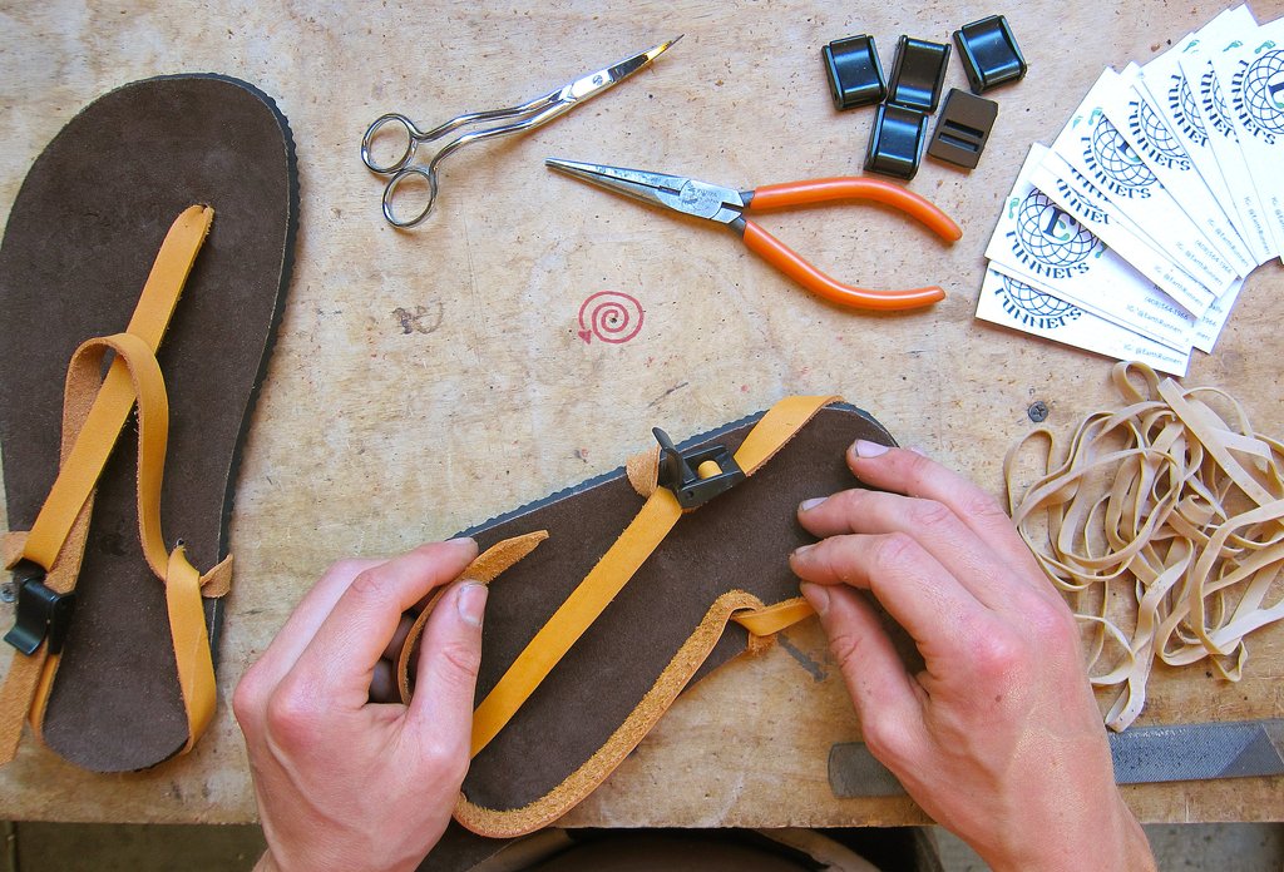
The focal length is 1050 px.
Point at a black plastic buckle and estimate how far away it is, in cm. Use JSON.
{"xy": [690, 475], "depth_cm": 40.1}
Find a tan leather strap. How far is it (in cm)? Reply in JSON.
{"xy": [622, 570], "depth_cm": 41.0}
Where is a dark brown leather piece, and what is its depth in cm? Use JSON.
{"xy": [645, 603], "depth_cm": 42.8}
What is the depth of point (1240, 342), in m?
0.45
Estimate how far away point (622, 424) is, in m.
0.45
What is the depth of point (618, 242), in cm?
45.1
